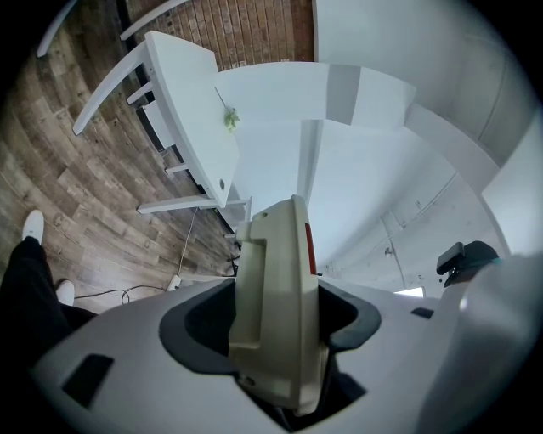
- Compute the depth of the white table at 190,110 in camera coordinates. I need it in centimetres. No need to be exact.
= 33
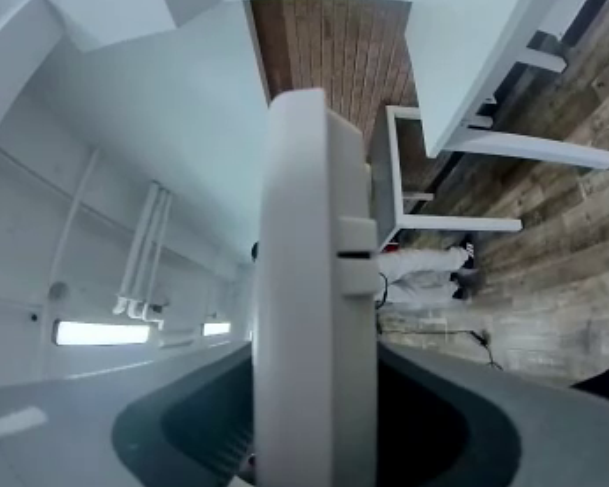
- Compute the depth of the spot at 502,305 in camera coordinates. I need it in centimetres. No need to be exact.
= 117
